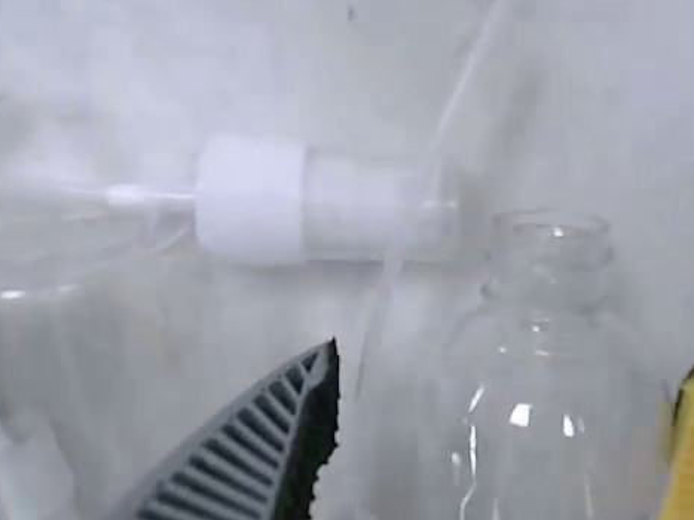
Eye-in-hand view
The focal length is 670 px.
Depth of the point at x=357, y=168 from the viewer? 14.0 centimeters or so.
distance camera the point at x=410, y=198 Approximately 13.9 centimeters.
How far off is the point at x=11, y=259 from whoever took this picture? Approximately 16.5 centimeters.
